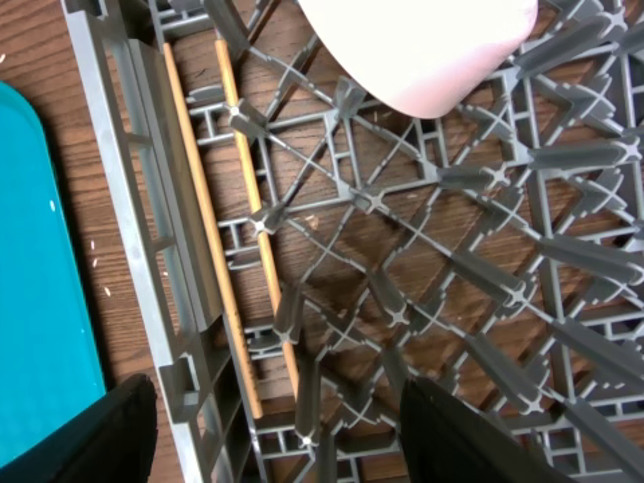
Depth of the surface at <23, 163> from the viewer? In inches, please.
10.9 in.
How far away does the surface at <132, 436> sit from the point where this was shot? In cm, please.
7.8 cm.
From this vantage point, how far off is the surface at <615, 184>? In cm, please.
25.1 cm.
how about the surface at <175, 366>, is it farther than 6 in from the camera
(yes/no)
Yes.
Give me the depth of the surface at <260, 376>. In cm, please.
30.0 cm.
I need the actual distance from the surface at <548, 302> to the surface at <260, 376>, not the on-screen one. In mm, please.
191 mm.
